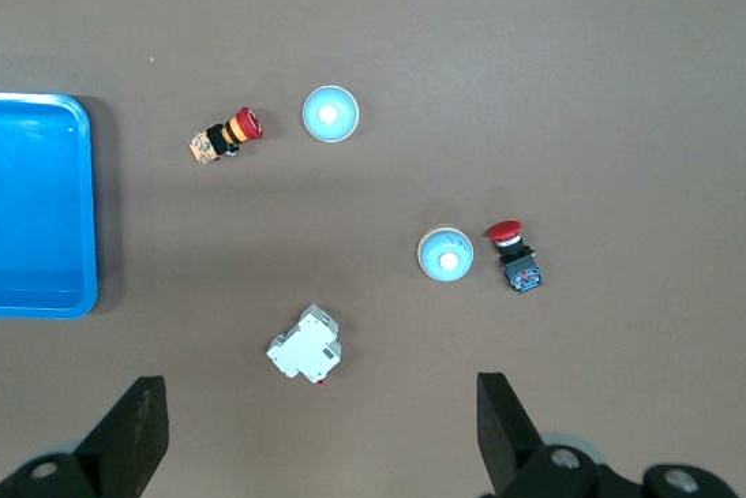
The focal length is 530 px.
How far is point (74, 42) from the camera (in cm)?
60.5
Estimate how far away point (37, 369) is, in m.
0.662
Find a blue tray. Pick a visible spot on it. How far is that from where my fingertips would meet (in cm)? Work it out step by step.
Where the fingertips would meet: pixel (321, 384), depth ≈ 16.4 cm
Blue tray: pixel (6, 231), depth ≈ 63.7 cm
Ahead = object depth - fingertip depth = 63.7 - 16.4 = 47.3 cm
Right of the fingertips ≈ -41.6 cm
Down from the fingertips ≈ -1.2 cm
Distance = sqrt(ahead^2 + right^2 + down^2) = sqrt(47.3^2 + (-41.6)^2 + (-1.2)^2) = 63.0 cm
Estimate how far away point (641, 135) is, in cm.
59.8
